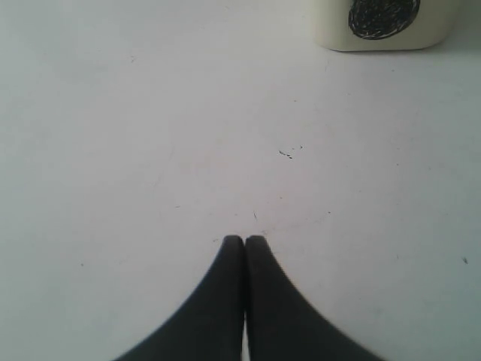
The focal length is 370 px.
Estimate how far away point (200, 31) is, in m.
0.505
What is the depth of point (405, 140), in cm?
32.3
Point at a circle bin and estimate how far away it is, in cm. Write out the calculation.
Location: (383, 22)
Edge pixels: (314, 25), (452, 25)
Apparent size = 452 - 314 = 138 px
True size ~ 14.5 cm
Distance from the camera = focal length * true size / apparent size = 370 * 14.5 / 138 = 38.9 cm
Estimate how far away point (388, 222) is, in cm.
26.6
